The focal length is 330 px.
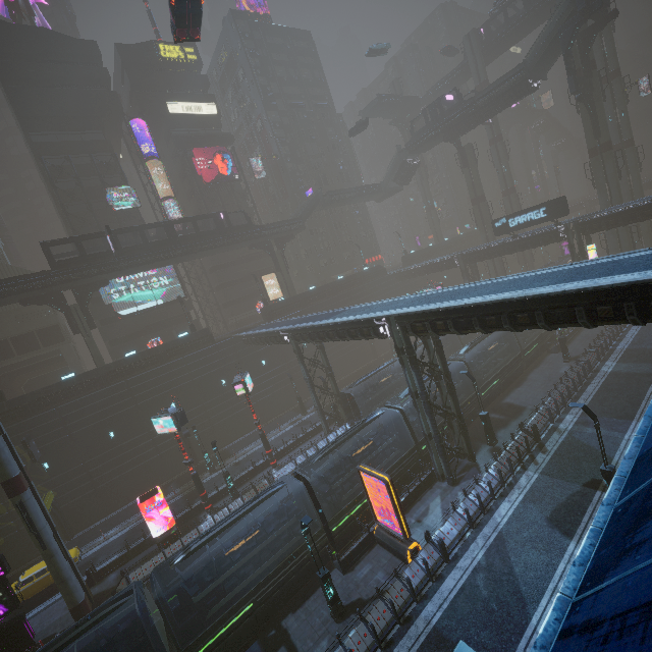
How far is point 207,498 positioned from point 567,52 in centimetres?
5544

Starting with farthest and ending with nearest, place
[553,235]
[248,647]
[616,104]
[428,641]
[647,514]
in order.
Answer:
[616,104]
[553,235]
[248,647]
[428,641]
[647,514]

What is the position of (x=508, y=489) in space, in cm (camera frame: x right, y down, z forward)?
(1073, 959, 1912)

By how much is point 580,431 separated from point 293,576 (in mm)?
20124

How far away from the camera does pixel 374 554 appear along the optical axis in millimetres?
17953

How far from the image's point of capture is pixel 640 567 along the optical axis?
121 cm

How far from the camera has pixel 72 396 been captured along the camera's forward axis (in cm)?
3216

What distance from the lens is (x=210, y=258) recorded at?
166 ft

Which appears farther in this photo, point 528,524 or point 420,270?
point 420,270

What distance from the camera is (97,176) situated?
1741 inches

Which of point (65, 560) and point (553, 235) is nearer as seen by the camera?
point (65, 560)

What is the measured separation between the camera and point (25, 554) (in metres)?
29.3

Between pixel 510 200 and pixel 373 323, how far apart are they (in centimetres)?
5278

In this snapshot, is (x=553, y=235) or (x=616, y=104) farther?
(x=616, y=104)

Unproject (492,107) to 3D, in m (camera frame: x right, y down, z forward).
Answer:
(21.22, -27.84, 41.53)

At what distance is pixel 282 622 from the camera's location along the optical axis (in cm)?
1599

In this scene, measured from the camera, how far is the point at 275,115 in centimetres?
5788

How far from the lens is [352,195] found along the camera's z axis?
179 ft

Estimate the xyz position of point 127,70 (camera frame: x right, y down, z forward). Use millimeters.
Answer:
(-27940, -35985, 45969)

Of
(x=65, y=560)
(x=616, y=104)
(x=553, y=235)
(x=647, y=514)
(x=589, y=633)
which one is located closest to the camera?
(x=589, y=633)

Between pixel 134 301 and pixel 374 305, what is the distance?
36012 millimetres

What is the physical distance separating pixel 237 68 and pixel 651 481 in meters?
75.4

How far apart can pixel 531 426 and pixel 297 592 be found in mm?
17775
